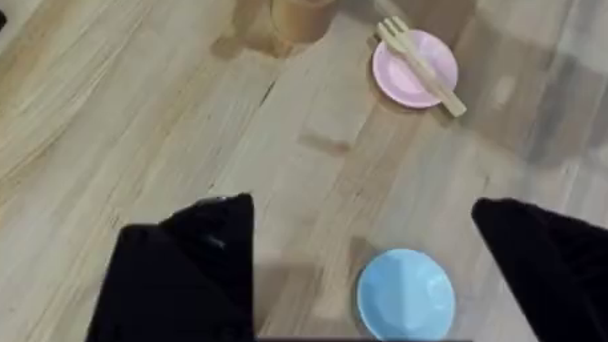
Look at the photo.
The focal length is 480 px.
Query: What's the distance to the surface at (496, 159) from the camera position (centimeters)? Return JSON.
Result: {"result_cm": 45.8}
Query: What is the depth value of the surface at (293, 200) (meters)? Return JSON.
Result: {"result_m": 0.417}
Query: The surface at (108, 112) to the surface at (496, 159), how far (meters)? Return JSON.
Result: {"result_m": 0.351}
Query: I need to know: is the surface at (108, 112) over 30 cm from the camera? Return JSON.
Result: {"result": true}
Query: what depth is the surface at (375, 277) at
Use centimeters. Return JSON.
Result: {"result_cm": 40.3}
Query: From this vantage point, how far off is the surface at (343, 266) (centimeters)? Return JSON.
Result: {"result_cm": 40.8}
